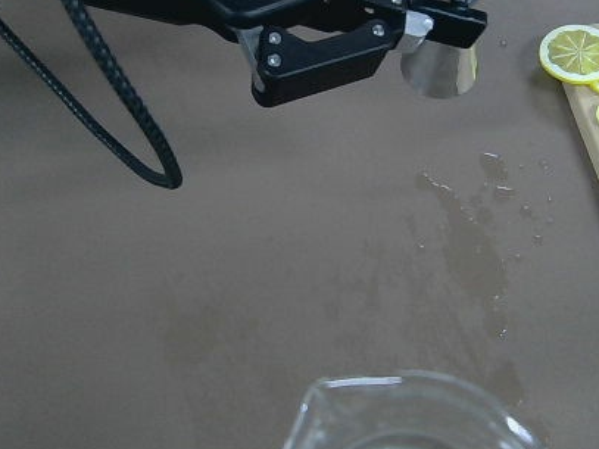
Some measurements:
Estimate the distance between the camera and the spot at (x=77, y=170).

Along the camera's viewing axis, the spot at (x=77, y=170) is 527 mm out.

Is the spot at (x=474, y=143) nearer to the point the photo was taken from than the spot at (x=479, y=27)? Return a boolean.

false

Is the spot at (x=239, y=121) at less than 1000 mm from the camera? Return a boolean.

true

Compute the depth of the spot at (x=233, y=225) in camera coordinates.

The scene depth at the spot at (x=233, y=225) is 499 mm.

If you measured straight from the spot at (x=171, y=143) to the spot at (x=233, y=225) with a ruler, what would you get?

Going straight from the spot at (x=171, y=143) to the spot at (x=233, y=225) covers 88 mm.

